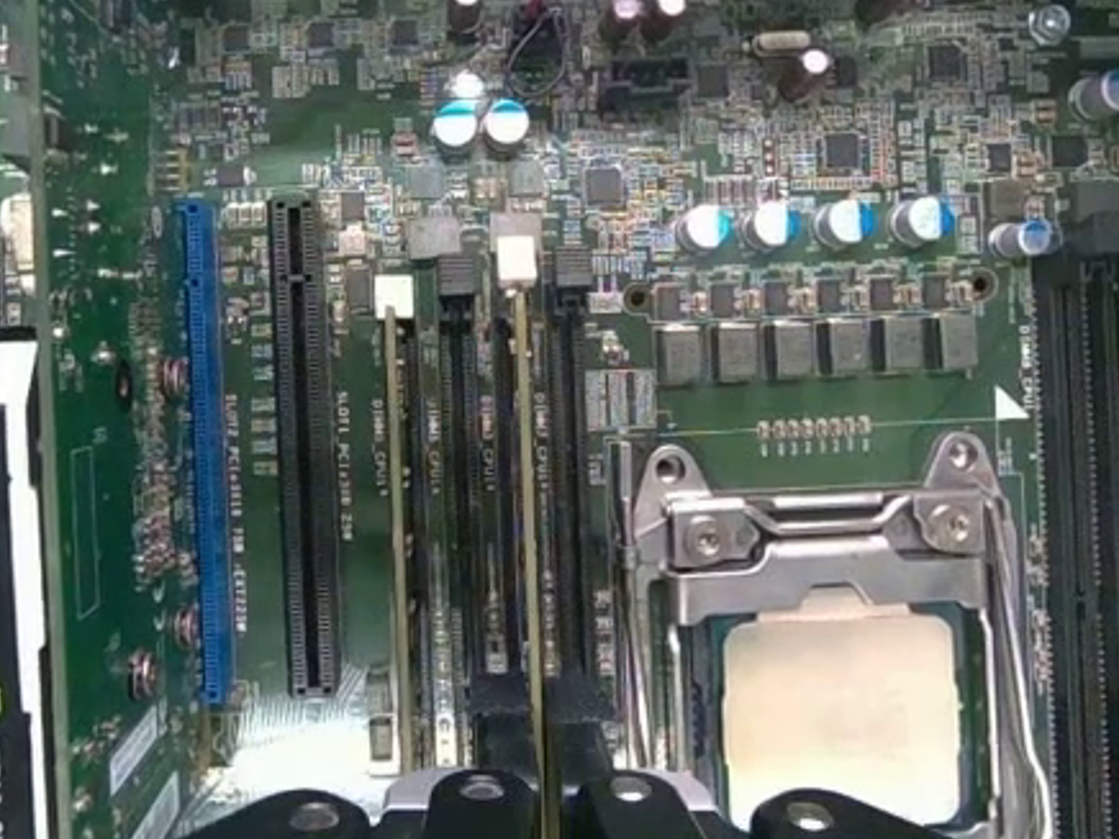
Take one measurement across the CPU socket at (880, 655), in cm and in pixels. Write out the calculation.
Physical span ~ 7.5 cm
Edges: (624, 663), (1021, 651)
Apparent span = sqrt((1021 - 624)**2 + (663 - 651)**2) = 397 px
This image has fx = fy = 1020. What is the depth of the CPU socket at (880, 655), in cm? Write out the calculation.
Depth = focal length * physical span / apparent span = 1020 * 7.5 / 397 = 19.3 cm
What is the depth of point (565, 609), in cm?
18.8
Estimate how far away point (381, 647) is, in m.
0.189
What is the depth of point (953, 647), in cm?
18.6
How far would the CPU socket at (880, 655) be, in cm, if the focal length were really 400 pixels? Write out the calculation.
Depth = focal length * physical span / apparent span = 400 * 7.5 / 397 = 7.6 cm
